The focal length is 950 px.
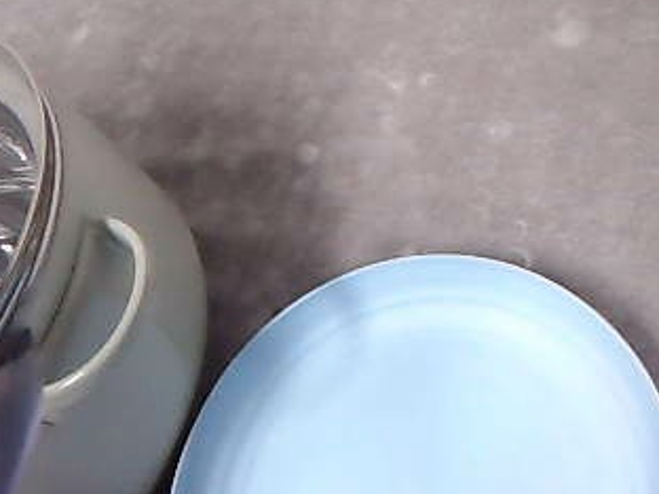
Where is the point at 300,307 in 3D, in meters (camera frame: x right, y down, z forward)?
(-0.012, 0.026, 0.418)

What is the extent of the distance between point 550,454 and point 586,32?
8.37 inches

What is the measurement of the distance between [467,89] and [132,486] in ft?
0.79

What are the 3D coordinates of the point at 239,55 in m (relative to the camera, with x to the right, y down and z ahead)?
(-0.052, -0.111, 0.546)

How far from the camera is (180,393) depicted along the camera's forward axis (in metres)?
0.40

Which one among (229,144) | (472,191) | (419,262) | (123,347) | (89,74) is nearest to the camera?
(123,347)

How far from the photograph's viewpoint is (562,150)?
17.10 inches

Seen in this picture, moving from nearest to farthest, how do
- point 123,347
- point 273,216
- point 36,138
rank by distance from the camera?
point 123,347, point 36,138, point 273,216

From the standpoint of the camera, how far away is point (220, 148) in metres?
0.52

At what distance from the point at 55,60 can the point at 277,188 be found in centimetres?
20.8

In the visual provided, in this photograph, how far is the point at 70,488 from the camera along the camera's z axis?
367mm

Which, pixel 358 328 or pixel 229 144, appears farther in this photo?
pixel 229 144

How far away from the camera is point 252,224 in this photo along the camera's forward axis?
1.581ft

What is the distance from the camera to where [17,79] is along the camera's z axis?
389mm

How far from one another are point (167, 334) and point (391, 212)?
12.6 cm

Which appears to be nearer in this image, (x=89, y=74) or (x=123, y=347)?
(x=123, y=347)

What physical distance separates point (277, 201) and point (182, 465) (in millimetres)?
145

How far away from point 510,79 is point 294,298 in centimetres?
15.2

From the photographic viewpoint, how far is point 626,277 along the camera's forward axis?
39.4 centimetres

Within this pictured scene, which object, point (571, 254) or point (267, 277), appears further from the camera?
point (267, 277)

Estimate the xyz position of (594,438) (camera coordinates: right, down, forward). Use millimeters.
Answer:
(101, 73, 365)

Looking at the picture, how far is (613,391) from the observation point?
36.4 cm

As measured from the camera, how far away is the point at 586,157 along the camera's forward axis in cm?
42.8
